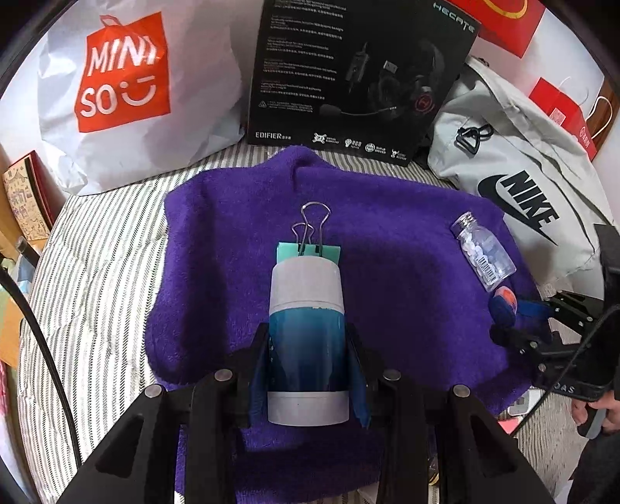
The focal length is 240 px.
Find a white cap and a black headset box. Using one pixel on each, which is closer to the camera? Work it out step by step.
White cap: pixel (302, 280), depth ≈ 10.3 cm
Black headset box: pixel (358, 77), depth ≈ 17.0 cm
Compare the depths: 10.3 < 17.0
Answer: white cap
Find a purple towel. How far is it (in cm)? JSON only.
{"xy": [416, 301], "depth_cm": 16.8}
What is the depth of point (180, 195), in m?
0.142
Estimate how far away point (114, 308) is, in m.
0.127
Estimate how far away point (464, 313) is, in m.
0.172
